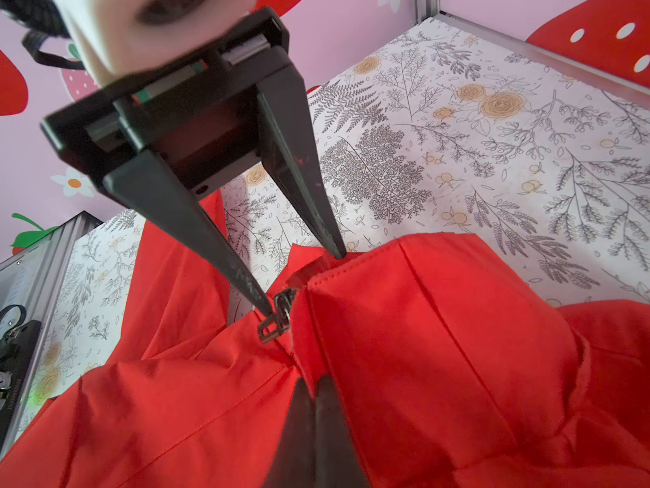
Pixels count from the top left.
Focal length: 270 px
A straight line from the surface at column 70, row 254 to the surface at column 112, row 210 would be 106 millimeters long.
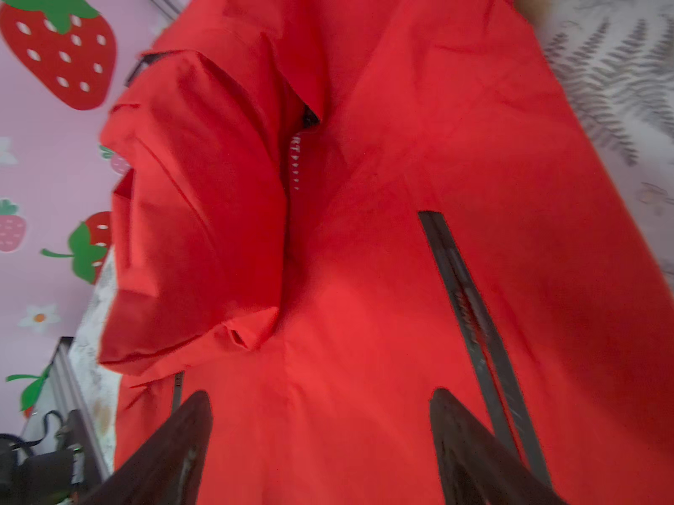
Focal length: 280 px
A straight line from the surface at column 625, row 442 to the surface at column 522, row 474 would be 114 millimeters long.
